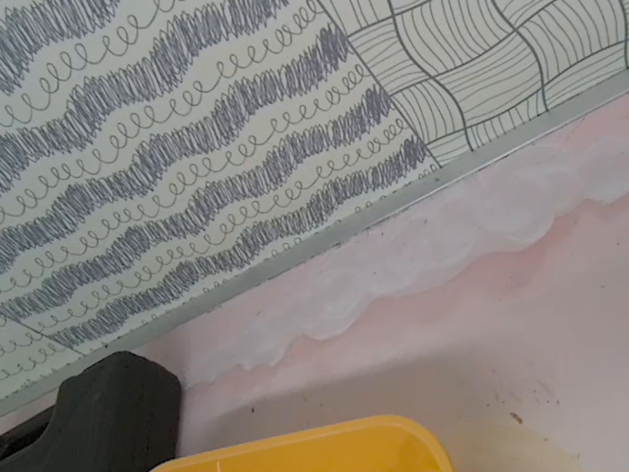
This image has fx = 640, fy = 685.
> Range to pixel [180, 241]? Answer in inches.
I'd estimate 23 in.
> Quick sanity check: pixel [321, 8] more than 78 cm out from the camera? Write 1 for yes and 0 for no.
0
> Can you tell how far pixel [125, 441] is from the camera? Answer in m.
It's about 0.48 m away.
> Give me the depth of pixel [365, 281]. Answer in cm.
That's 49 cm.
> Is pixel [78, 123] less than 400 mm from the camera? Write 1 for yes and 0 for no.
0
